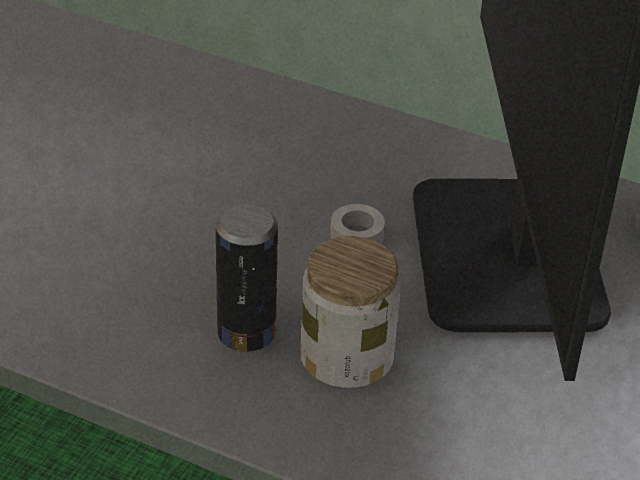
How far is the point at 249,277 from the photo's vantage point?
119.5cm

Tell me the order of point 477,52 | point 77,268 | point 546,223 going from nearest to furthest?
point 546,223, point 77,268, point 477,52

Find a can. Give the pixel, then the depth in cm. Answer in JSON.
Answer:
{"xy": [246, 277], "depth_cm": 119.5}

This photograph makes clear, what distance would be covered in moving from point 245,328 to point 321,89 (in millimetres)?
429

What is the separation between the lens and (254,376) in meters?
1.236

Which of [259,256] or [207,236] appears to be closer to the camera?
[259,256]

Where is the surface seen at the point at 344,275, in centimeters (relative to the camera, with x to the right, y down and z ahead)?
(2.0, 3.0, 117.3)

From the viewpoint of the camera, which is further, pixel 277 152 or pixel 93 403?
pixel 277 152

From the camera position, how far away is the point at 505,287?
1.322m

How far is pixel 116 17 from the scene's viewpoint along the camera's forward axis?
207.9cm

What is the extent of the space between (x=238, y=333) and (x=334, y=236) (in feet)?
0.587

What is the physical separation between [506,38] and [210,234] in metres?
0.344

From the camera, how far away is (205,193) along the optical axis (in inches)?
56.28

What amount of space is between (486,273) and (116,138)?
431 millimetres

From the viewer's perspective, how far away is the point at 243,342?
1.245m

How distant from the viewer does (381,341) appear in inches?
47.19

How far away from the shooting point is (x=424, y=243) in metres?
1.366

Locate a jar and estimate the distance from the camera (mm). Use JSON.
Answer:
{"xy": [349, 311], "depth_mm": 1166}

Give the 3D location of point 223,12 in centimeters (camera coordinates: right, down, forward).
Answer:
(-13.6, -32.1, 198.2)
